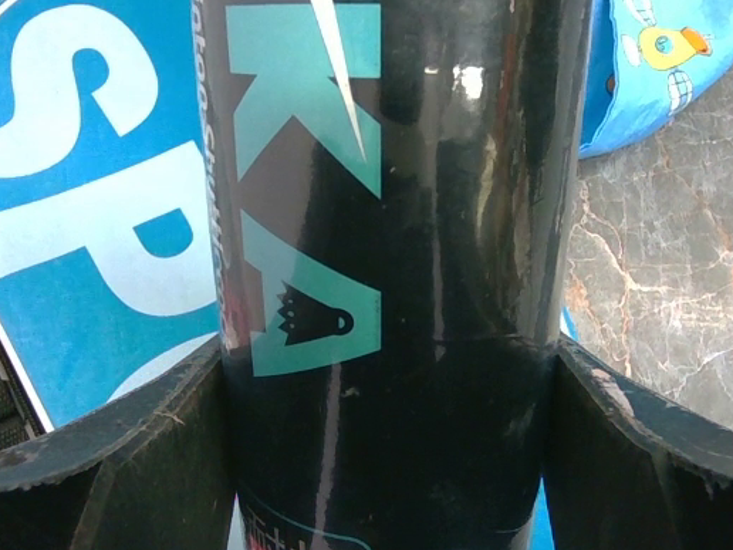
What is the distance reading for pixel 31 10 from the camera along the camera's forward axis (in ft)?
0.975

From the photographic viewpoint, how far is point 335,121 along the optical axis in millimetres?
80

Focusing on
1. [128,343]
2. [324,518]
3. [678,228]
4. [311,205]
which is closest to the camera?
[311,205]

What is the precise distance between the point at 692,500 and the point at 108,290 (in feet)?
0.807

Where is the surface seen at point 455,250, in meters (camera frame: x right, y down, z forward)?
(0.013, -0.003, 0.086)

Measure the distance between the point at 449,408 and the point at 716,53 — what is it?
268mm

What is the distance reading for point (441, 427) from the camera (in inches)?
3.84

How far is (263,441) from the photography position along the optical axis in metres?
0.107

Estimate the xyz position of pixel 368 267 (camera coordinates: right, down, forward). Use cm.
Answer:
(0.0, -0.1, 8.7)

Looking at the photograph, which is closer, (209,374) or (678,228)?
(209,374)

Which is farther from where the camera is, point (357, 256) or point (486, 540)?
point (486, 540)

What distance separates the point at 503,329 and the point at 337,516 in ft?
0.142

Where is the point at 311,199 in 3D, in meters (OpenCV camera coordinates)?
(-0.007, -0.010, 0.085)

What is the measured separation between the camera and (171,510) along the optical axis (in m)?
0.092

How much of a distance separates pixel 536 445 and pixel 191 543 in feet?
0.203

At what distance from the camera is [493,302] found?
92mm

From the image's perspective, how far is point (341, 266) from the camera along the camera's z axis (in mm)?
87

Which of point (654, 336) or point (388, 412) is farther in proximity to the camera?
point (654, 336)

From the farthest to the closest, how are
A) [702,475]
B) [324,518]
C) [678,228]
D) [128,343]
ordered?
[678,228] → [128,343] → [324,518] → [702,475]

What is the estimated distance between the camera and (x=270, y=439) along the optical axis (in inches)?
4.18

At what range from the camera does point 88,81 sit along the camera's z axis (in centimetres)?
29.3

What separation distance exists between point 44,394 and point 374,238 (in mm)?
207
